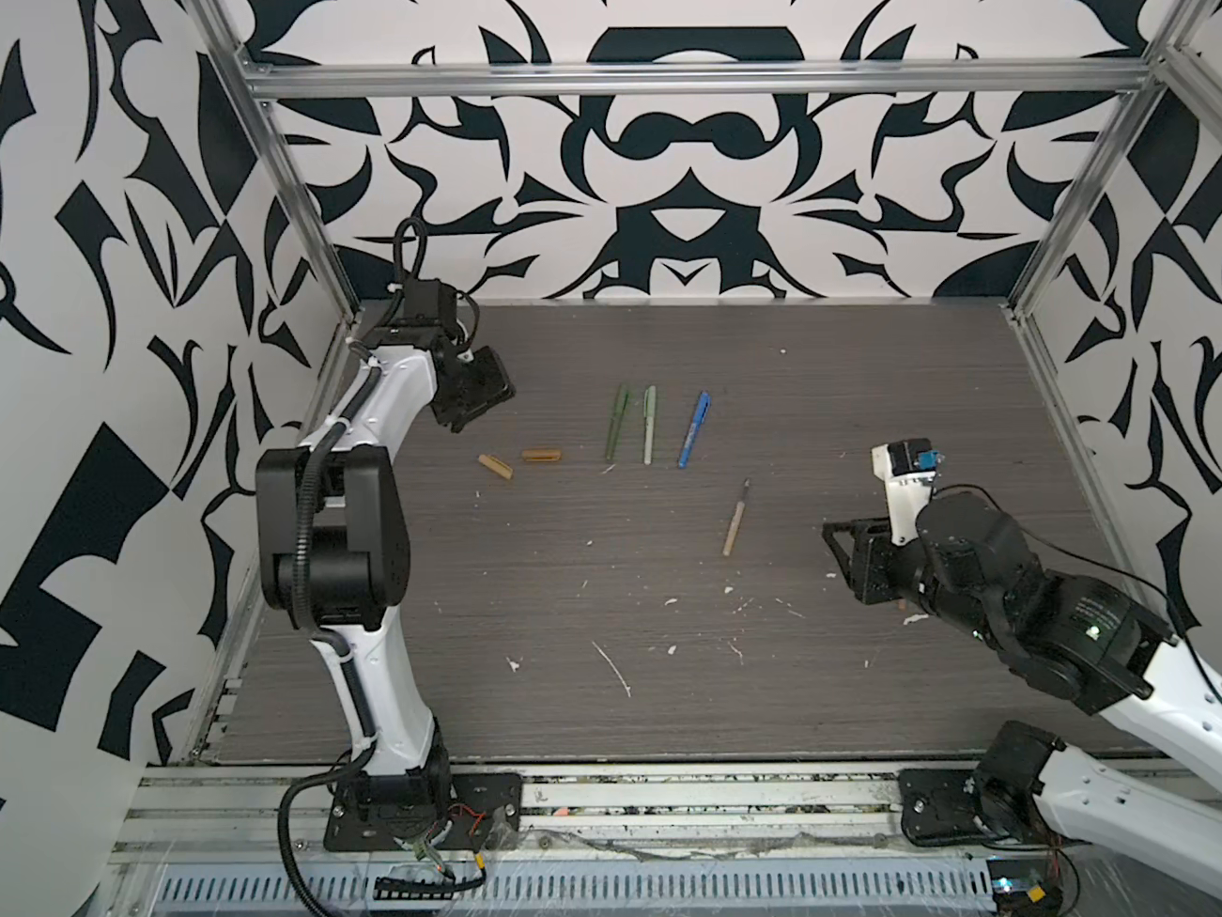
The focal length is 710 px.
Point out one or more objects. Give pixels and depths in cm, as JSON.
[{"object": "tan pen", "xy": [738, 511], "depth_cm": 97.8}]
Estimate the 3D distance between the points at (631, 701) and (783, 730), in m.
0.176
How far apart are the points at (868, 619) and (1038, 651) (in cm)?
40.2
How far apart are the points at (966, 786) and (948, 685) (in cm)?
10.6
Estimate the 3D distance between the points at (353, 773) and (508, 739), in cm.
21.4
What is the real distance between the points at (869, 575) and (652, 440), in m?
0.475
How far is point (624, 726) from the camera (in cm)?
81.6
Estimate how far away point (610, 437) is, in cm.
106.2
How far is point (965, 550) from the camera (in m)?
0.520
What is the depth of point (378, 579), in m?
0.527
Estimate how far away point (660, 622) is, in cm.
89.6
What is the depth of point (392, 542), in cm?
55.0
